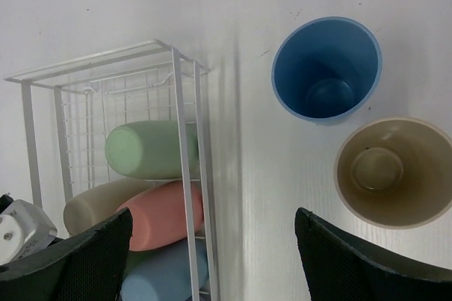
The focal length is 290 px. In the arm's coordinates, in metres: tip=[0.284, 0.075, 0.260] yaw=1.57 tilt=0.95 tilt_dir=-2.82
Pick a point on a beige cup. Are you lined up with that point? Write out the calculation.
Beige cup: pixel (395, 169)
Spot straight below the gripper: (292, 191)
Offset right in the image ≈ 0.117 m
Offset up in the image ≈ 0.027 m
Image right, in the arm's axes = (cos(yaw), sin(yaw)) = (cos(1.57), sin(1.57)) = (0.001, 1.000)
Image up, in the arm's axes = (-sin(yaw), cos(yaw)) = (-1.000, 0.001)
Move = offset right × image right + offset up × image up = 0.117 × (0.001, 1.000) + 0.027 × (-1.000, 0.001) = (-0.027, 0.117) m
Goal = tip + move = (0.284, 0.075) + (-0.027, 0.117) = (0.257, 0.192) m
Distance to move = √((-0.027)² + 0.117²) = 0.120 m
Lined up (within 0.02 m)? 0.120 ≥ 0.02, so no
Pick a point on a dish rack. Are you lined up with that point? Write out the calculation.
Dish rack: pixel (145, 81)
Spot straight below the gripper: (292, 191)
Offset right in the image ≈ -0.227 m
Offset up in the image ≈ 0.175 m
Image right, in the arm's axes = (cos(yaw), sin(yaw)) = (cos(1.57), sin(1.57)) = (0.001, 1.000)
Image up, in the arm's axes = (-sin(yaw), cos(yaw)) = (-1.000, 0.001)
Move = offset right × image right + offset up × image up = -0.227 × (0.001, 1.000) + 0.175 × (-1.000, 0.001) = (-0.175, -0.227) m
Goal = tip + move = (0.284, 0.075) + (-0.175, -0.227) = (0.109, -0.152) m
Distance to move = √((-0.175)² + (-0.227)²) = 0.287 m
Lined up (within 0.02 m)? 0.287 ≥ 0.02, so no
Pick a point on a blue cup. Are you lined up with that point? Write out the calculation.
Blue cup: pixel (327, 64)
Spot straight below the gripper: (292, 191)
Offset right in the image ≈ 0.048 m
Offset up in the image ≈ 0.143 m
Image right, in the arm's axes = (cos(yaw), sin(yaw)) = (cos(1.57), sin(1.57)) = (0.001, 1.000)
Image up, in the arm's axes = (-sin(yaw), cos(yaw)) = (-1.000, 0.001)
Move = offset right × image right + offset up × image up = 0.048 × (0.001, 1.000) + 0.143 × (-1.000, 0.001) = (-0.143, 0.048) m
Goal = tip + move = (0.284, 0.075) + (-0.143, 0.048) = (0.141, 0.123) m
Distance to move = √((-0.143)² + 0.048²) = 0.151 m
Lined up (within 0.02 m)? 0.151 ≥ 0.02, so no
